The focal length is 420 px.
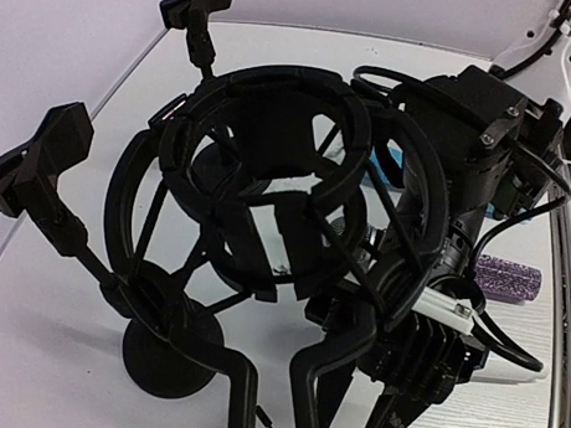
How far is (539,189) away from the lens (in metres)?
0.247

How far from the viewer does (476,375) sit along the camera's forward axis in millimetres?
360

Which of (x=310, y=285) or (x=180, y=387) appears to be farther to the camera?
(x=180, y=387)

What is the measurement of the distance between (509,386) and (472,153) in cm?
30.6

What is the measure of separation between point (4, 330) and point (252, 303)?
12.77 inches

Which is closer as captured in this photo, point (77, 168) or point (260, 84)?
point (260, 84)

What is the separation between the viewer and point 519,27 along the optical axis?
64.4 centimetres

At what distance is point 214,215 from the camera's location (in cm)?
10.1

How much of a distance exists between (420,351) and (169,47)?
0.742 meters

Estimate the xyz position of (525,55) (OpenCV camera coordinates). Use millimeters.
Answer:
(162, -112, 244)

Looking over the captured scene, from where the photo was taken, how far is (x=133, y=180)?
0.118 m

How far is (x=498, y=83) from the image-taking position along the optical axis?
196 millimetres

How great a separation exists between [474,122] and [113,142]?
21.97 inches

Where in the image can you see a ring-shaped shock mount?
(260,181)

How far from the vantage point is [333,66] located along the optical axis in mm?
674

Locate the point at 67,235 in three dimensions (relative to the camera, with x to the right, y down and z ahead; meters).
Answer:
(-0.133, 0.011, 0.235)

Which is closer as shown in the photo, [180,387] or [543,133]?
[543,133]

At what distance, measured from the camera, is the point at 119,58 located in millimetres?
727
